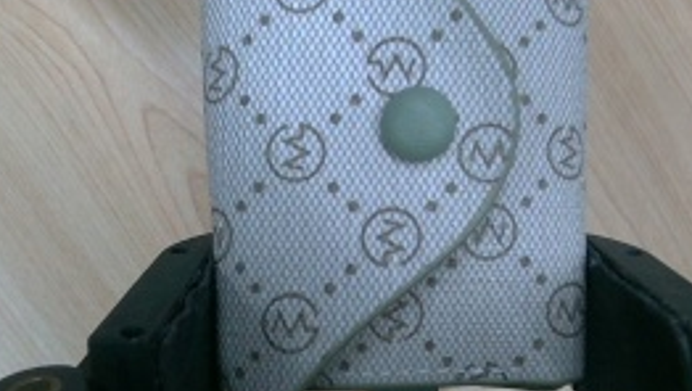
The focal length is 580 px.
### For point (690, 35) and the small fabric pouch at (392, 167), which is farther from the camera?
Point (690, 35).

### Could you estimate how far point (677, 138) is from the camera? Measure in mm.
About 232 millimeters.

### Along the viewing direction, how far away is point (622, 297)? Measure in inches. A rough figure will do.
About 3 inches.

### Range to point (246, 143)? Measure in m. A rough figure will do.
About 0.08 meters.

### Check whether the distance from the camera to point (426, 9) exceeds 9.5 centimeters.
Nope.

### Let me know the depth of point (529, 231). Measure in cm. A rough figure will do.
About 8 centimeters.

